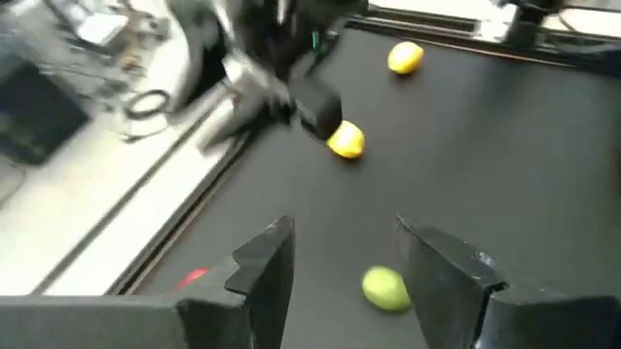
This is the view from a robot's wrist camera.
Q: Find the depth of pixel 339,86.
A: ~25.3 in.
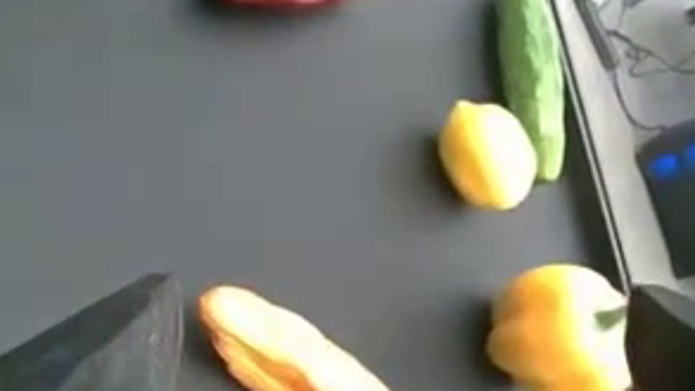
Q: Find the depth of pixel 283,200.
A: ~15.8 in.
